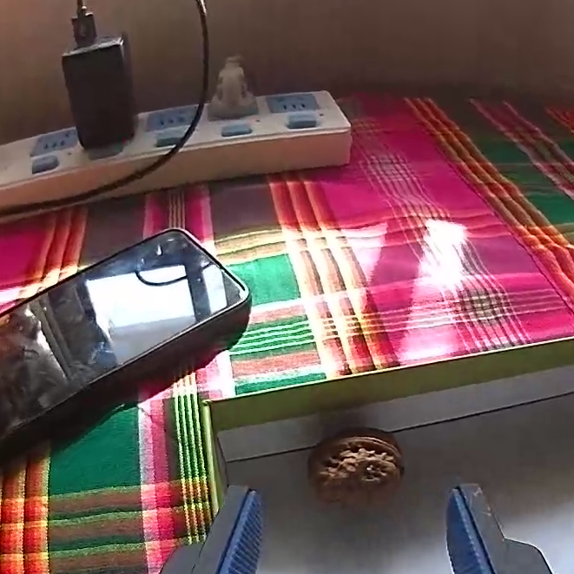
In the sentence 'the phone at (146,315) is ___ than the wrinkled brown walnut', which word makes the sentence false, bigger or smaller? smaller
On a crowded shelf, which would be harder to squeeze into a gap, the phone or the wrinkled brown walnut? the phone
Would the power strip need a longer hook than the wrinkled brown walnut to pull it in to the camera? yes
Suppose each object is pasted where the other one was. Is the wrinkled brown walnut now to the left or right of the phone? left
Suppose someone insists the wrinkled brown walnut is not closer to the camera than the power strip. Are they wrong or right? wrong
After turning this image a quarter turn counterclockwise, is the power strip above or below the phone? above
